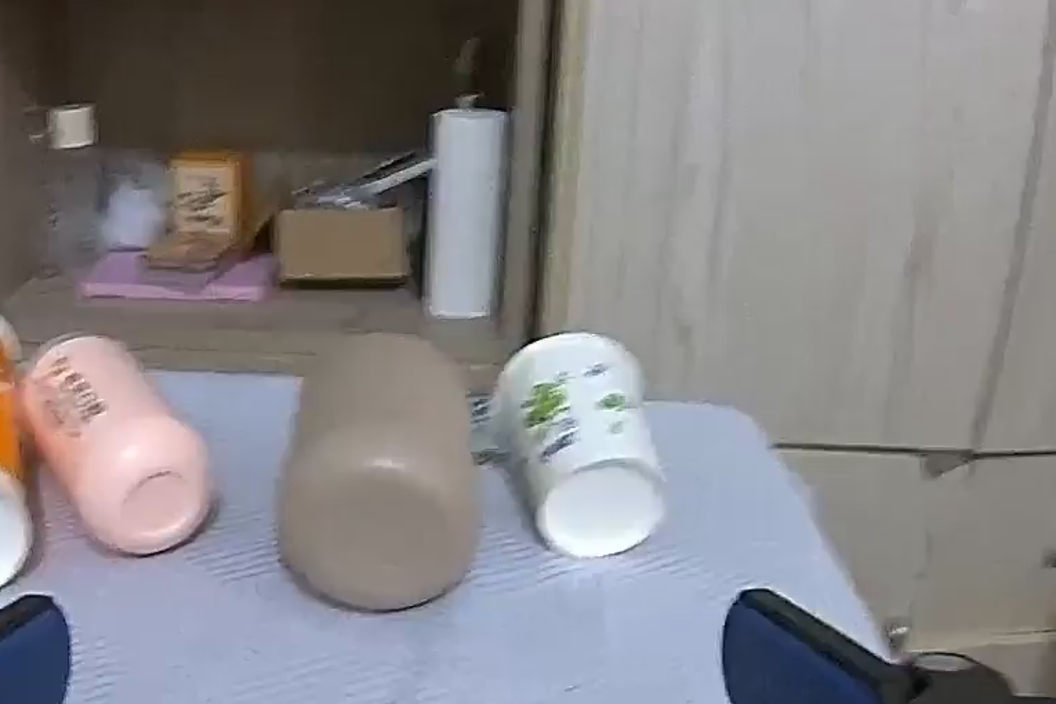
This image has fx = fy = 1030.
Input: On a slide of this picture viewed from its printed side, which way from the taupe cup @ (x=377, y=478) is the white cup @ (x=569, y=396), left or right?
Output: right
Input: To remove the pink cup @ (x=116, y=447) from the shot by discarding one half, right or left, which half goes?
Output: left
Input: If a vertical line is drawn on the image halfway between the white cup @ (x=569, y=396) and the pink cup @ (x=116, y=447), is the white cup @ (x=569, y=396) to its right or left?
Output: right
